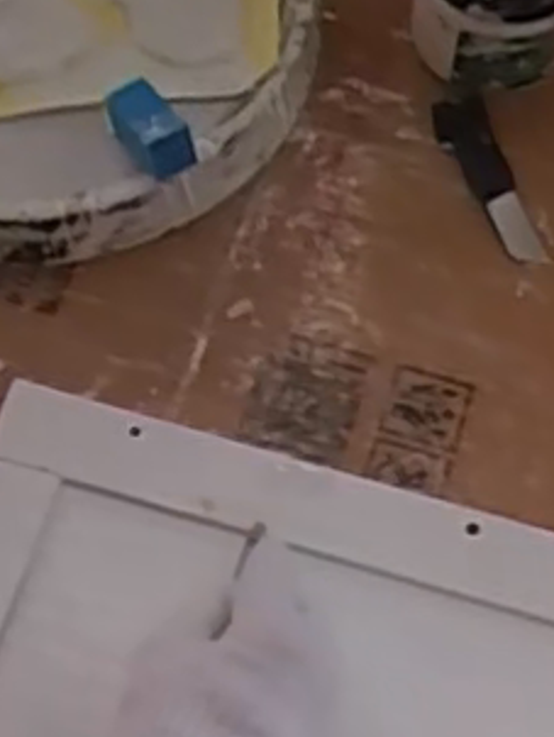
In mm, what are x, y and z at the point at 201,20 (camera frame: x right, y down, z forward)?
(-39, -179, 727)

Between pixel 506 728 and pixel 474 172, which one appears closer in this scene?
pixel 506 728

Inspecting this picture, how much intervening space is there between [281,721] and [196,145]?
288 millimetres

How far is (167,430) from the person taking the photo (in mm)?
637

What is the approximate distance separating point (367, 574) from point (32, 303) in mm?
214

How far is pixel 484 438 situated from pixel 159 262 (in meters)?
0.18

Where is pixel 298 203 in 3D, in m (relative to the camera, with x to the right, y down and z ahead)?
(0.011, -0.082, 0.696)

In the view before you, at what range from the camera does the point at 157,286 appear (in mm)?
684

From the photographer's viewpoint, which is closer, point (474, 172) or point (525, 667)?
point (525, 667)

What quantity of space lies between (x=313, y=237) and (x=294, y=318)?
0.05 m

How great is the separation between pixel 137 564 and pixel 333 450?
0.338ft

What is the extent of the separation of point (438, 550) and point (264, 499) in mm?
81

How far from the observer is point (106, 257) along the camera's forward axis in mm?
691

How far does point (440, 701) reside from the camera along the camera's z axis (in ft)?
1.91

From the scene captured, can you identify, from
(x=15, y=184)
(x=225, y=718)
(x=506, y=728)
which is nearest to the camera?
(x=225, y=718)

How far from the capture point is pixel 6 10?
0.75 meters

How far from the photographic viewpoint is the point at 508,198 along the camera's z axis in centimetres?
67.8

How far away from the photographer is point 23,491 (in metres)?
0.63

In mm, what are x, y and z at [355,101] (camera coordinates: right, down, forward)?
(40, -138, 721)

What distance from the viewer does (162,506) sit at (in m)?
0.62

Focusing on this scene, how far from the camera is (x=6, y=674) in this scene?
59.1 centimetres

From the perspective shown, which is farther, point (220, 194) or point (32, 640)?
point (220, 194)

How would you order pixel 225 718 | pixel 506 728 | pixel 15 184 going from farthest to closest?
pixel 15 184
pixel 506 728
pixel 225 718
